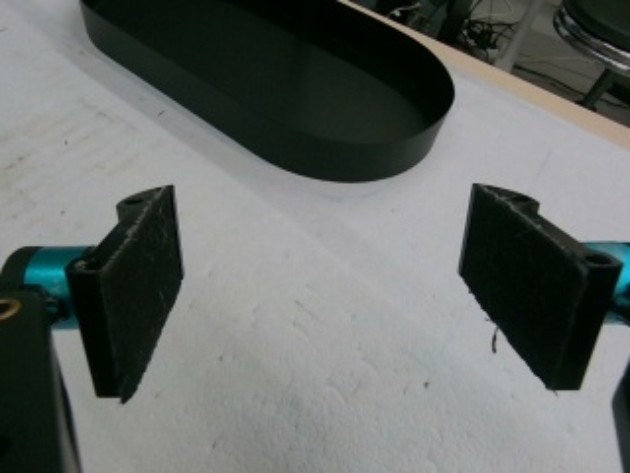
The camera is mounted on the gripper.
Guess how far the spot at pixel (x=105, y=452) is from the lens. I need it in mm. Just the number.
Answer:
145
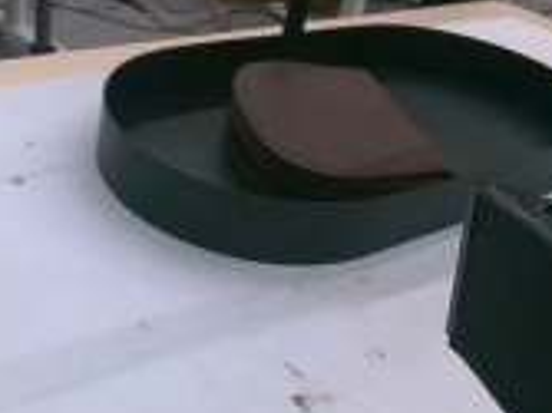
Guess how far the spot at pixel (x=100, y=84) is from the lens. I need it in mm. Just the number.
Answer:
401
